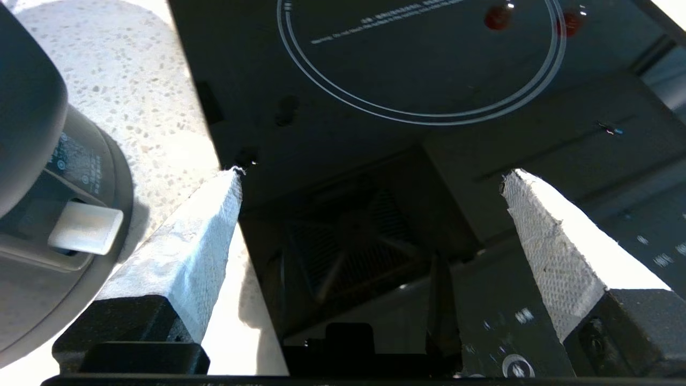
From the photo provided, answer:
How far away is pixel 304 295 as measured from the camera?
16.2cm

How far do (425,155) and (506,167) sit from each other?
0.045 meters

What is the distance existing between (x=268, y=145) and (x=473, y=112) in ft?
0.401

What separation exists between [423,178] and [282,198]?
2.98 inches

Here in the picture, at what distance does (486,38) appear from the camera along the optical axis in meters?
0.233

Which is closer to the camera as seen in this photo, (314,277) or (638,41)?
(314,277)

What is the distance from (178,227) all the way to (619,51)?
0.288 meters

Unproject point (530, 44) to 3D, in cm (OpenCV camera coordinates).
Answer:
(12.5, -10.2, 23.1)

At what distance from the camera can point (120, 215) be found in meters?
0.157

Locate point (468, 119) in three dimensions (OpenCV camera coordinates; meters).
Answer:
(0.074, -0.046, 0.205)

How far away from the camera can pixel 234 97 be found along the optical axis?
0.689ft

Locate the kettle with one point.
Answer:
[32, 118]

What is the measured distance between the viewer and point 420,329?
0.154 metres

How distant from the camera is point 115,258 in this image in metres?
0.177

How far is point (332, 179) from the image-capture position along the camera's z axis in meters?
0.188

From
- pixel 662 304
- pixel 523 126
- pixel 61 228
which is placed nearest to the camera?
pixel 662 304

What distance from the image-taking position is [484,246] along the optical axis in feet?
0.563

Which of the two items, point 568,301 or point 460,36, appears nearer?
point 568,301
